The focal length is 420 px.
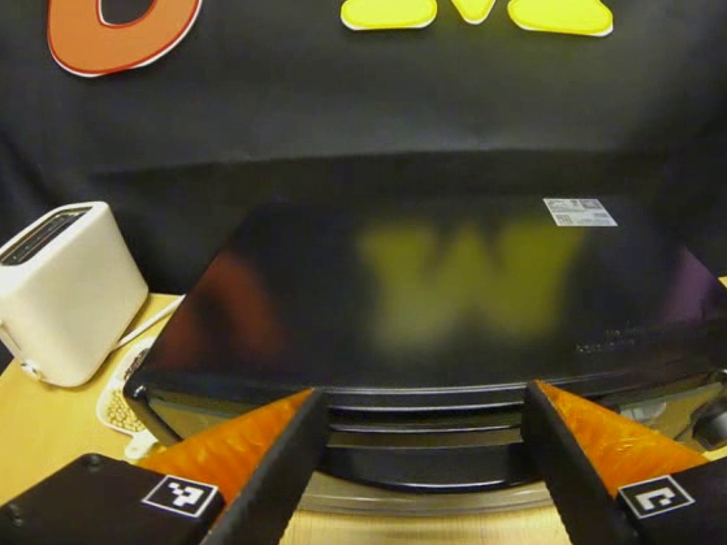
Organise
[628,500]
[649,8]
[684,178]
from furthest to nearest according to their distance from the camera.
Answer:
1. [684,178]
2. [649,8]
3. [628,500]

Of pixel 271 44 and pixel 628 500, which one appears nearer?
pixel 628 500

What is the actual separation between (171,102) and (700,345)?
58.2 cm

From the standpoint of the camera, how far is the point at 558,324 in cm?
17.1

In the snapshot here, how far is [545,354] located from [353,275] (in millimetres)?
110

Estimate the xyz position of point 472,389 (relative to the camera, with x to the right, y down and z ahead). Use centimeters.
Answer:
(4.0, 5.1, 14.9)

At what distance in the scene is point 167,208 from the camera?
0.536 m

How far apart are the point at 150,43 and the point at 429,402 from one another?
551 millimetres

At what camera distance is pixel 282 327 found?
0.626 ft

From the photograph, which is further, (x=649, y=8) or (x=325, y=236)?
(x=649, y=8)

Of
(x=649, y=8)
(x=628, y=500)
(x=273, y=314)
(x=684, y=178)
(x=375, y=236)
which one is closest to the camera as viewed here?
(x=628, y=500)

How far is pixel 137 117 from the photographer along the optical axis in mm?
463

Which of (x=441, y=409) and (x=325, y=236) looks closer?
(x=441, y=409)

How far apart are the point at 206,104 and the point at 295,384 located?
442 millimetres

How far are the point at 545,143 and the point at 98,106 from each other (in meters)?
0.613

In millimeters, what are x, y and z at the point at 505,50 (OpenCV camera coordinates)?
(157, -291, 395)

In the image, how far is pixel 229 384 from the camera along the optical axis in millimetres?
162

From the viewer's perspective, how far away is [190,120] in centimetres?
46.6

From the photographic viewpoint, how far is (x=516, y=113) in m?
0.439

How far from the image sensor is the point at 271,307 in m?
0.205

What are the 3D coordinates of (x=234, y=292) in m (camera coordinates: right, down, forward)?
(-0.070, 0.013, 0.218)

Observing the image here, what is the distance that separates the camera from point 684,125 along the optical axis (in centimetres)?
40.7

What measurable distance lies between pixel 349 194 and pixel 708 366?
1.450ft
